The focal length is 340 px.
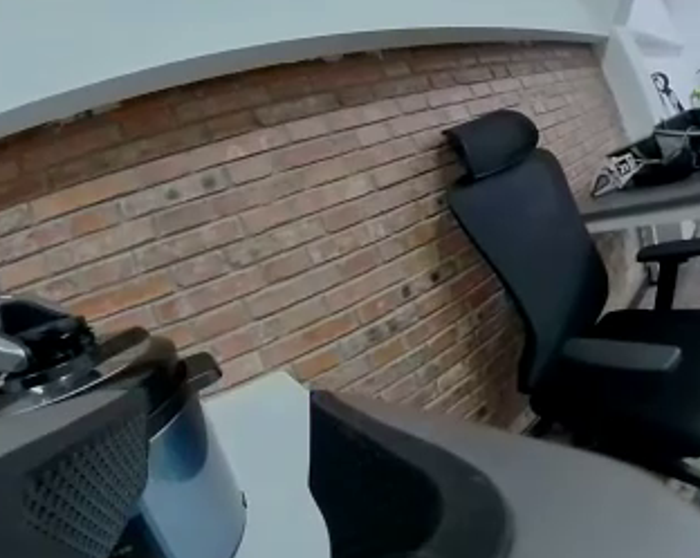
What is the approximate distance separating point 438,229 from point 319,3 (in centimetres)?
66.5

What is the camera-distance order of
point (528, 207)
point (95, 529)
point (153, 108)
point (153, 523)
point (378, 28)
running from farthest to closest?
point (528, 207)
point (378, 28)
point (153, 108)
point (153, 523)
point (95, 529)

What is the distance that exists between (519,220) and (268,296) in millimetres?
700

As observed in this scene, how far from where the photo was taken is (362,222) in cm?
86.2

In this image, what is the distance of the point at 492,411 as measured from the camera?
1126mm

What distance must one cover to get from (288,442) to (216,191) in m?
0.514

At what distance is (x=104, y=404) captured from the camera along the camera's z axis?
0.081m

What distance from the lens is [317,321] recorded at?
31.50 inches

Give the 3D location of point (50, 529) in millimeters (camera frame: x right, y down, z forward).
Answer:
(-63, 65, 51)

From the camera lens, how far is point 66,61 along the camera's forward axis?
1.278 feet

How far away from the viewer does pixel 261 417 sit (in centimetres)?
57.0

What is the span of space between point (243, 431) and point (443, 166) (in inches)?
34.34

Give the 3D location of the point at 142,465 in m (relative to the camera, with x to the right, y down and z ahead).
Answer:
(-0.064, 0.067, 0.095)

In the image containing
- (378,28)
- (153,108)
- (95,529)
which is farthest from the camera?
(378,28)

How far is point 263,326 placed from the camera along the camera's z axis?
0.734 m

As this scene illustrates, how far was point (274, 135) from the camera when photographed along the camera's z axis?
74.5 centimetres

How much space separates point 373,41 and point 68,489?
1006mm

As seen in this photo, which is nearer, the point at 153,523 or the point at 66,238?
the point at 153,523

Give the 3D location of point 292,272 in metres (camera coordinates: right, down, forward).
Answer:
(-0.126, -0.014, 0.768)

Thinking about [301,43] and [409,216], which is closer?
[301,43]

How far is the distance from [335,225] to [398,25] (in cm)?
55.3

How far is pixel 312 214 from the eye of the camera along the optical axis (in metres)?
0.793

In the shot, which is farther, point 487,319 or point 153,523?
point 487,319
